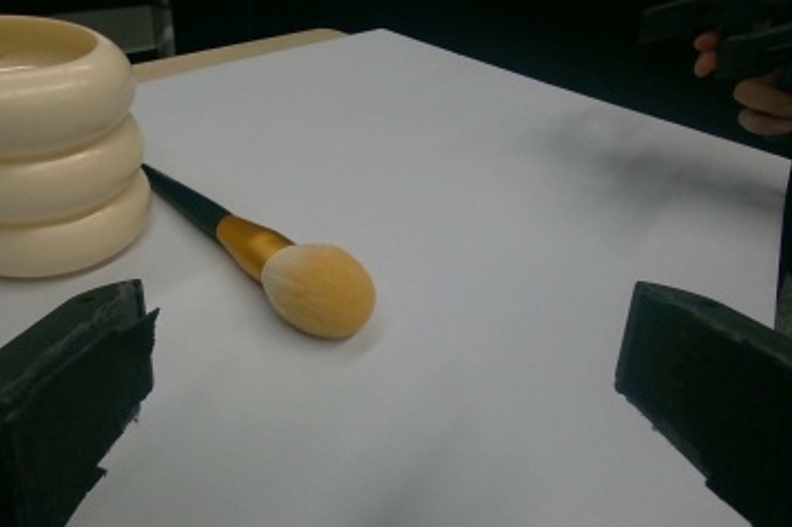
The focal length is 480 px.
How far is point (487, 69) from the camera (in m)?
0.596
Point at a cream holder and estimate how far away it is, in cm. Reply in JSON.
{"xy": [3, 91], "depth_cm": 18.1}
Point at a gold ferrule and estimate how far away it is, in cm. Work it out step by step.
Position in the image: (251, 240)
Edge pixels: (233, 258), (262, 227)
Span in the image = sqrt((262 - 233)^2 + (258 - 227)^2) = 42 px
Real span ≈ 2.2 cm
Depth = focal length * real span / span in the image = 480 * 2.2 / 42 = 25.1 cm
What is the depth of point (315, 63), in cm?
54.2
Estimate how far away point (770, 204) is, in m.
0.400
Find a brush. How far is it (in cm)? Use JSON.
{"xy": [315, 282], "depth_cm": 21.6}
